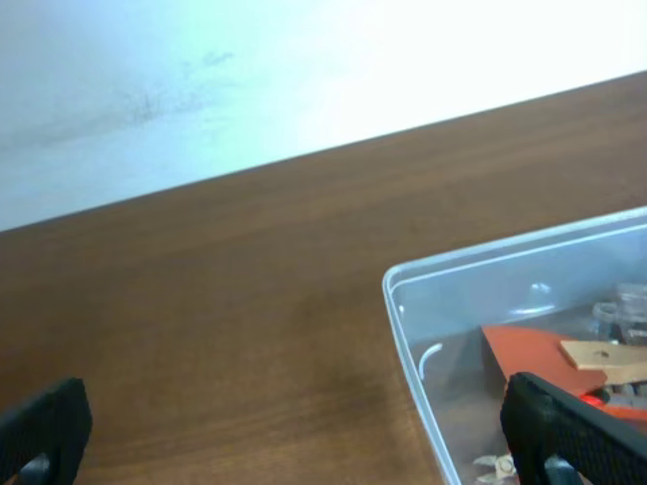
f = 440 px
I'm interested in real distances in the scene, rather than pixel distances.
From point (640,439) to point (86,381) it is 0.486 metres.
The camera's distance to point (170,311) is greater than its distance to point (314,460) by 0.139 metres.
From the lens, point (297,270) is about 0.504 metres away.
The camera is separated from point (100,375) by 0.441 metres.
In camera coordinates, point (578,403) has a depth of 0.078 metres.
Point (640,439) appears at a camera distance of 0.067 metres.
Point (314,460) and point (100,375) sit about 0.245 metres from each other.
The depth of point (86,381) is 0.438 metres.
